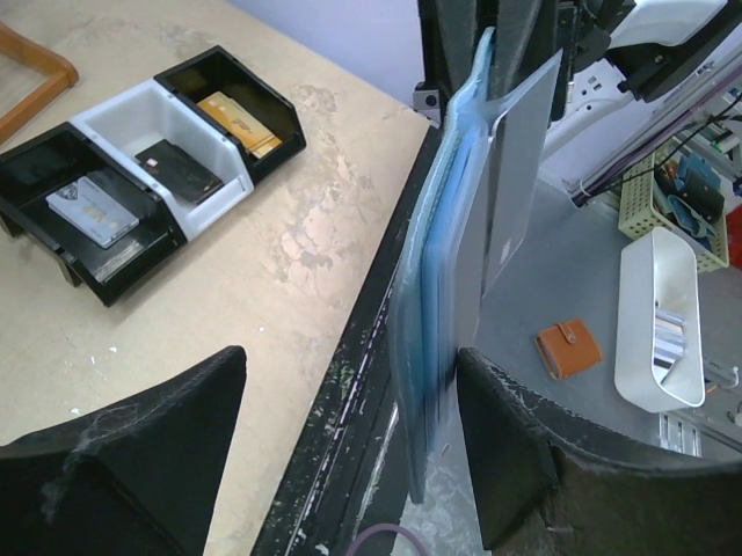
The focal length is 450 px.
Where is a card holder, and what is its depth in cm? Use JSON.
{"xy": [568, 346], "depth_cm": 70.7}
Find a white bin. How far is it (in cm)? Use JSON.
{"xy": [657, 263], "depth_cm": 82.1}
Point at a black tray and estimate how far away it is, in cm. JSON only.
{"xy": [215, 70], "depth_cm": 65.5}
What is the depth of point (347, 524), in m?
0.503
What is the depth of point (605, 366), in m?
0.746
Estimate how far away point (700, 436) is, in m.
0.763
